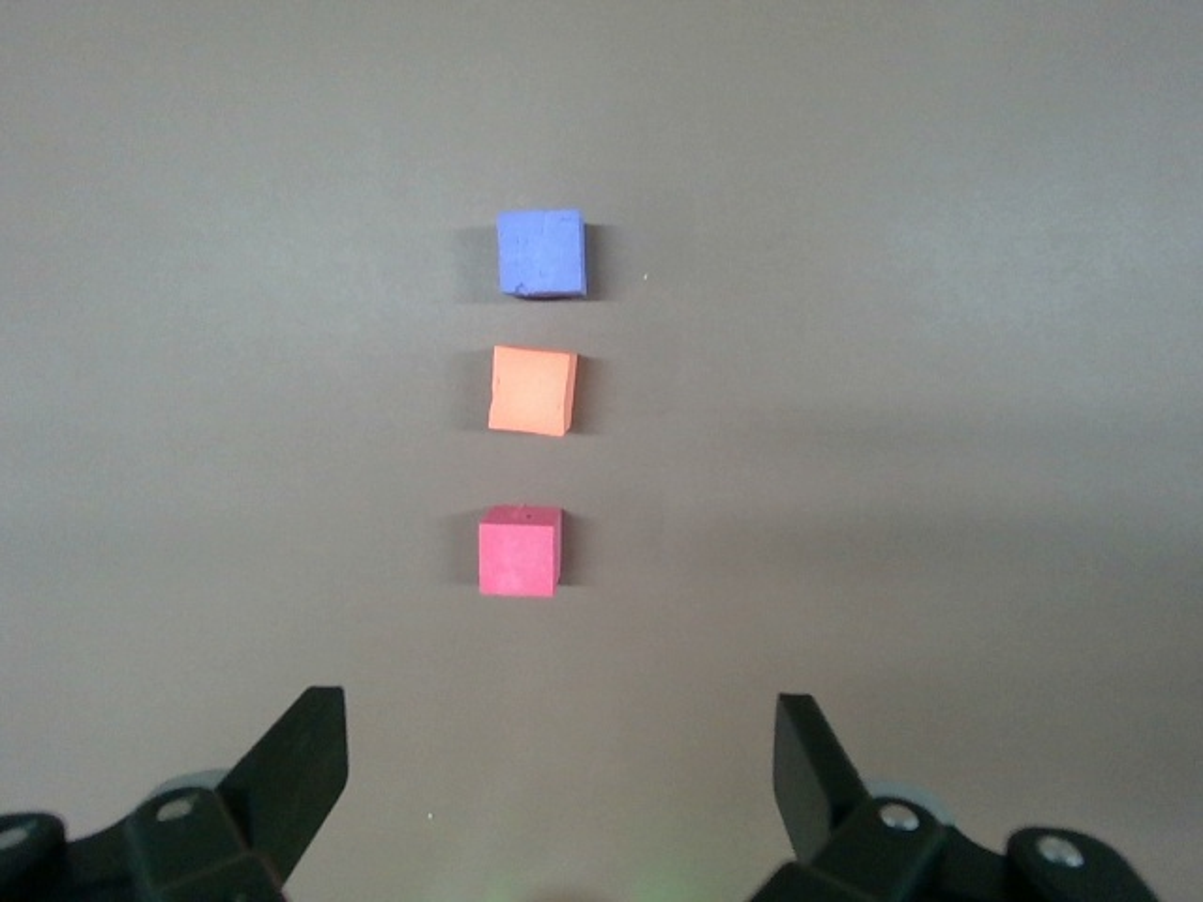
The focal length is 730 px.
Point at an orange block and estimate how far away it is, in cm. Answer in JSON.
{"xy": [532, 380], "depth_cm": 55.3}
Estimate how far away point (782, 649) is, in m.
0.645
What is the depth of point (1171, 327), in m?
0.588
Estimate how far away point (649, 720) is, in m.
0.660
